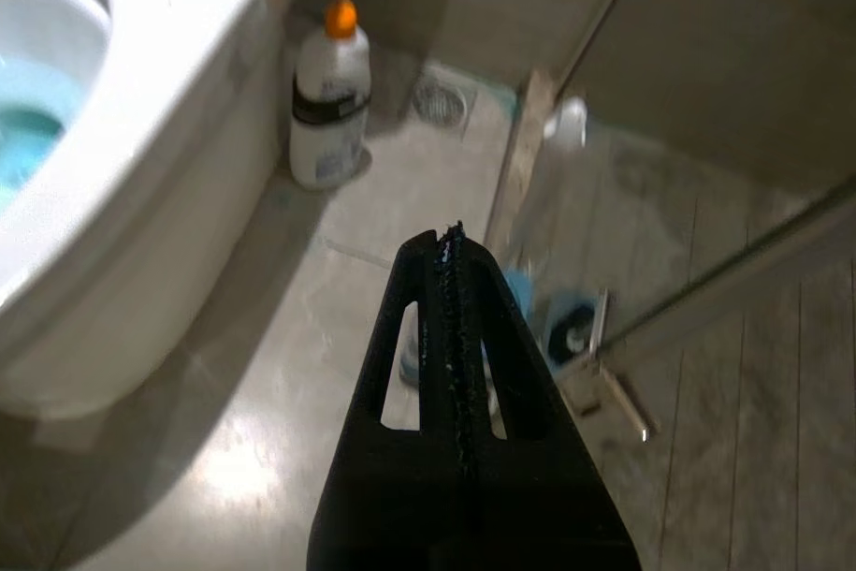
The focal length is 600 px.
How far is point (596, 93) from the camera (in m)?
0.882
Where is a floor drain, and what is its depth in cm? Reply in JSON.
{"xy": [441, 106], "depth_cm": 90.8}
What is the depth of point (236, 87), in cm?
46.0
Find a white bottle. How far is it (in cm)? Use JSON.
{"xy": [332, 78], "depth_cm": 62.9}
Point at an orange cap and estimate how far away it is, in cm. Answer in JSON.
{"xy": [340, 10], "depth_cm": 58.7}
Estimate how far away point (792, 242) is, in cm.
24.9
